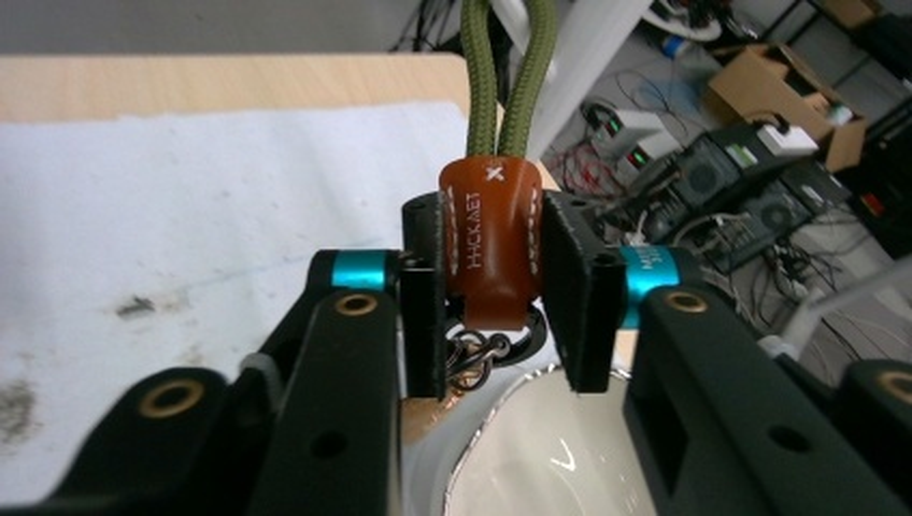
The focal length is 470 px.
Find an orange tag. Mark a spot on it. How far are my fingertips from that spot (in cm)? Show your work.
Where the fingertips would meet: pixel (492, 284), depth ≈ 11.2 cm
Orange tag: pixel (489, 183), depth ≈ 10.1 cm
Ahead = object depth − fingertip depth = 10.1 − 11.2 = -1.1 cm
Right of the fingertips ≈ -0.1 cm
Down from the fingertips ≈ -2.2 cm
Distance = √(ahead² + right² + down²) = √((-1.1)² + (-0.1)² + (-2.2)²) = 2.5 cm
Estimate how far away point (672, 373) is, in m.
0.06
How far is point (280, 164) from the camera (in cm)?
33.4
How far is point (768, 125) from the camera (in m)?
1.38
